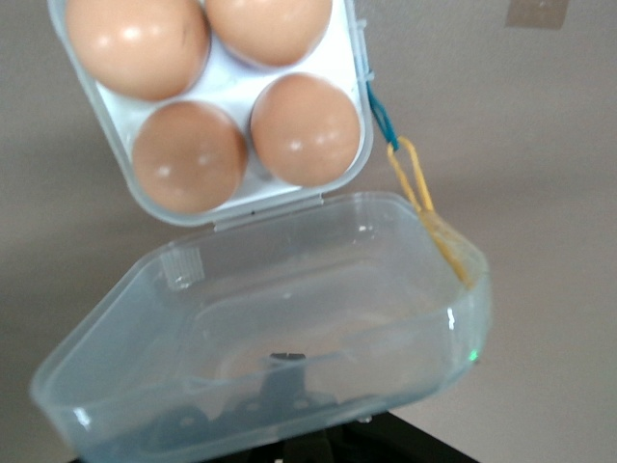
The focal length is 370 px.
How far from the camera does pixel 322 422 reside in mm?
107

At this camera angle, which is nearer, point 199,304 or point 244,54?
point 244,54

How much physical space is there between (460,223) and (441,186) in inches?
1.10

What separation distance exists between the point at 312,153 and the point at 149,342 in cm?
13.3

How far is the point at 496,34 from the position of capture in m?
0.18

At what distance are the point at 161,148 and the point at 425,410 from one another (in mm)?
266

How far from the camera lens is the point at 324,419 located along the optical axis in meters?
0.11

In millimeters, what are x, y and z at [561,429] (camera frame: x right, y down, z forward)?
(216, 168, 321)

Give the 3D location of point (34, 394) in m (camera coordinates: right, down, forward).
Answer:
(-0.166, 0.096, 0.222)

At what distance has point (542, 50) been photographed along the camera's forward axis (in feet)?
0.60

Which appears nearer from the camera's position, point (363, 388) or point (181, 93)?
point (363, 388)

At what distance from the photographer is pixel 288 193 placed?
6.33 inches

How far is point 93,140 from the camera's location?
6.86 inches

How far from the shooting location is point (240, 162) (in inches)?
5.60

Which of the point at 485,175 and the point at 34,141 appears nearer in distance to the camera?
the point at 34,141

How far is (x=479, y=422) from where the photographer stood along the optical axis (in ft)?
0.99

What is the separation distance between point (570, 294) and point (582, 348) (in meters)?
0.06

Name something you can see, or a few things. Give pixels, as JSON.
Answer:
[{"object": "box", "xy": [97, 96]}]
